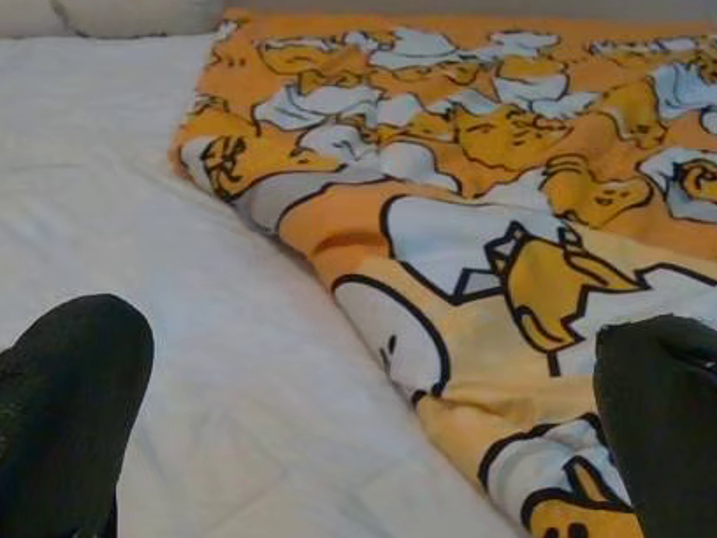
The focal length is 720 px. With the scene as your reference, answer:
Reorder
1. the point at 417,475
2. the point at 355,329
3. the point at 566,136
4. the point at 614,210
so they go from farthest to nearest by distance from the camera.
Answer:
1. the point at 566,136
2. the point at 614,210
3. the point at 355,329
4. the point at 417,475

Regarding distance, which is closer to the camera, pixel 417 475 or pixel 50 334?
pixel 50 334

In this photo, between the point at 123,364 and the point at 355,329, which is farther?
the point at 355,329

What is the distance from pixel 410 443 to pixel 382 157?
342 mm

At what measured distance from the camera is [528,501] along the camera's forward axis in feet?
1.008

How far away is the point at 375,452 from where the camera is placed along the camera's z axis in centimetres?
35.6

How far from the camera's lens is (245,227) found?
554 mm

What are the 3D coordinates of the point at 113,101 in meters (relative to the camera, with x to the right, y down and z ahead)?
(-0.282, -0.192, 0.806)

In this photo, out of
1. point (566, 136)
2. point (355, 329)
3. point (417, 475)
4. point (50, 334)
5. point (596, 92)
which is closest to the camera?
point (50, 334)

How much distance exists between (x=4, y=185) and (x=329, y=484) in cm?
43.8

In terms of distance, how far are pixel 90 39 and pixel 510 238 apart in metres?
0.820

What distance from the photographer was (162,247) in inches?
20.71

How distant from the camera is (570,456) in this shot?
12.53 inches

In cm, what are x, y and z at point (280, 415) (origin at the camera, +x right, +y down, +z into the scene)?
(-4.2, 7.8, 37.7)

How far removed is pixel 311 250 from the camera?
0.474m

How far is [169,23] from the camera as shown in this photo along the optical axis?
1052 millimetres

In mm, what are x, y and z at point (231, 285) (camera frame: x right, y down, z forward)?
(-87, 12, 484)

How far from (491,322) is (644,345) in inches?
12.05

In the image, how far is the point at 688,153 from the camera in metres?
0.692

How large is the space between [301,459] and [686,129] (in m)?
0.593

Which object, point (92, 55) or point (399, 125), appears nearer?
point (399, 125)

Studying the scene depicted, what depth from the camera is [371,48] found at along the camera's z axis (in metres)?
0.978

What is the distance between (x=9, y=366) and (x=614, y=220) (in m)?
0.540
